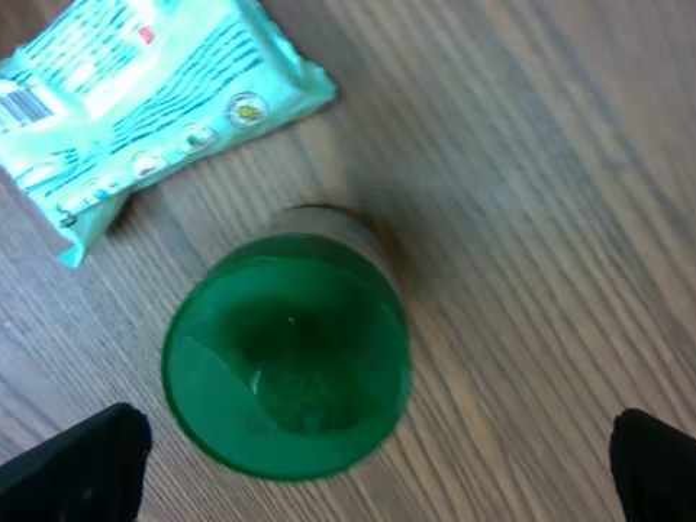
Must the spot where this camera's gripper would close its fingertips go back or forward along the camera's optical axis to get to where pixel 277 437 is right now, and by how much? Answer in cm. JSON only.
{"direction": "forward", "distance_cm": 3.5}

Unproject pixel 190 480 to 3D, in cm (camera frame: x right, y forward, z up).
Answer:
(-7.5, 23.2, -10.5)

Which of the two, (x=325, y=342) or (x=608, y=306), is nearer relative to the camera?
(x=325, y=342)

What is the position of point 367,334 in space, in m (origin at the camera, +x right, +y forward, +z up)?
(0.005, 0.122, -0.019)

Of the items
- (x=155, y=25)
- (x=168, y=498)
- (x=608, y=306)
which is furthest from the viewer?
(x=168, y=498)

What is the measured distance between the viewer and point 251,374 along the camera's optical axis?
0.124 meters

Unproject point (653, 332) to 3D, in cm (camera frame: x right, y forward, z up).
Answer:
(14.2, 20.7, -3.4)

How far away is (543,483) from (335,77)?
0.705 ft

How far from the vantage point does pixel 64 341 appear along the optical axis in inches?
8.53

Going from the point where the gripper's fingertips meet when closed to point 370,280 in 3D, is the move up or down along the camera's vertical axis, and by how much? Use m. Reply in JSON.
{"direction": "up", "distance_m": 0.029}

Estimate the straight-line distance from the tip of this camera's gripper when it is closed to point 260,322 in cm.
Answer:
4.4

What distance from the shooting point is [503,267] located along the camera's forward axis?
20.2 cm

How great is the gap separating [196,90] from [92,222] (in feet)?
0.205

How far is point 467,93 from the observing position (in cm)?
18.5

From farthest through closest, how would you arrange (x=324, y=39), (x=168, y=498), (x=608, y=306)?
(x=168, y=498) → (x=608, y=306) → (x=324, y=39)

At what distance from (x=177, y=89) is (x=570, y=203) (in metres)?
0.159

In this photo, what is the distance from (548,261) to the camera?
0.200m

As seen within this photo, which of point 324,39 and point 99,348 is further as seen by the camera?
point 99,348

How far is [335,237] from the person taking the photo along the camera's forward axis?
5.80 inches

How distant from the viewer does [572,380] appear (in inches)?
8.41

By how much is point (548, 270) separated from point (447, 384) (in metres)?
0.070

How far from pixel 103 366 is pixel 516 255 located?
0.190m

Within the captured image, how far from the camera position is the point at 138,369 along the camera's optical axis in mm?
219

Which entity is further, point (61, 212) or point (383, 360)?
point (61, 212)

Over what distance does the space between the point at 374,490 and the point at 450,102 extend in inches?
7.27

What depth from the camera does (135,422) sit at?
91 mm

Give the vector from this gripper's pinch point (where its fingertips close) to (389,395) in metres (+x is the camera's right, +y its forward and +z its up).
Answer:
(0.003, 0.031, -0.001)
